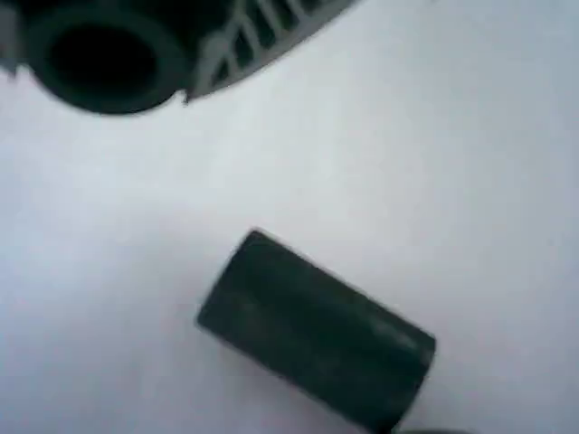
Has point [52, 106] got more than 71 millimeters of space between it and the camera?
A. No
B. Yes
B. Yes

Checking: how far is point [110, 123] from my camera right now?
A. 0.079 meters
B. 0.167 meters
B. 0.167 meters

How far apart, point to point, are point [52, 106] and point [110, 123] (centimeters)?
2.4 centimeters

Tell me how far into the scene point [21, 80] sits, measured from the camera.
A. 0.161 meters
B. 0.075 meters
A. 0.161 meters

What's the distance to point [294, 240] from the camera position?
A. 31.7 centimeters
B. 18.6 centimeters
B. 18.6 centimeters

